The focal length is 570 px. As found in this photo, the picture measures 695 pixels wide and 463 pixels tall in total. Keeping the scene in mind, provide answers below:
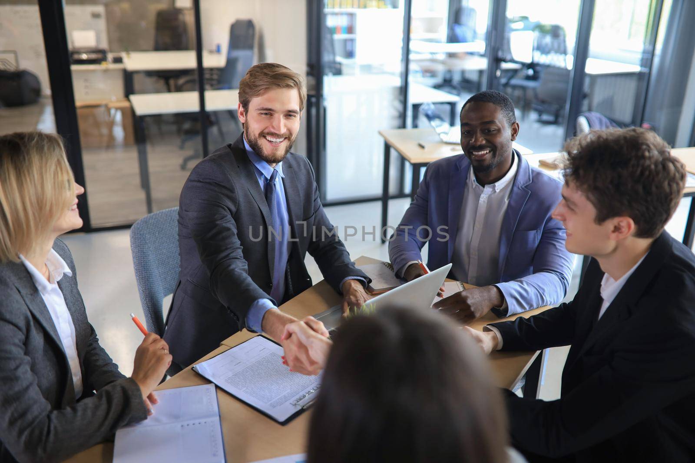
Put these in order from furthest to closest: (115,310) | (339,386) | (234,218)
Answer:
1. (115,310)
2. (234,218)
3. (339,386)

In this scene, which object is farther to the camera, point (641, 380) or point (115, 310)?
point (115, 310)

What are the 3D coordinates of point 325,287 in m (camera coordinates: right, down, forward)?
(-0.08, 0.20, 2.05)

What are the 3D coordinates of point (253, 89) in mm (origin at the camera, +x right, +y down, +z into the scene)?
(-330, -501, 2018)

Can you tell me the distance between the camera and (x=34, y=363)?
127 centimetres

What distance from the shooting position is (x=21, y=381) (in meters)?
1.16

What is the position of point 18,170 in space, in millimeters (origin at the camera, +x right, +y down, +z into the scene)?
(-705, -130, 1229)

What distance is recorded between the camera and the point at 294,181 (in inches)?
83.9

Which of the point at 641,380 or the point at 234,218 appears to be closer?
the point at 641,380

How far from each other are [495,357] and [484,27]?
407 cm

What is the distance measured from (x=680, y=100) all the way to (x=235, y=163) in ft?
18.1

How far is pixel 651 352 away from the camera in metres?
1.23

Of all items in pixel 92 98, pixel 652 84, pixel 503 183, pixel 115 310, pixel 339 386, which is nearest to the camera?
pixel 339 386

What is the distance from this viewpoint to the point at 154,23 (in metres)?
4.07

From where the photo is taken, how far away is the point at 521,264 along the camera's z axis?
7.25 feet

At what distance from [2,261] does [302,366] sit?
0.71 metres

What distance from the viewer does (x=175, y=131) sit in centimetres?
449

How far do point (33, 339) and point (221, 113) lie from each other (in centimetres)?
349

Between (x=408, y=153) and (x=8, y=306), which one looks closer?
(x=8, y=306)

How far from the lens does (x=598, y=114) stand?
14.2 feet

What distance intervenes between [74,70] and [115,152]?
671 millimetres

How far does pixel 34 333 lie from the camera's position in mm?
1252

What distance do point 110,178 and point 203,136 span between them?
0.78 meters
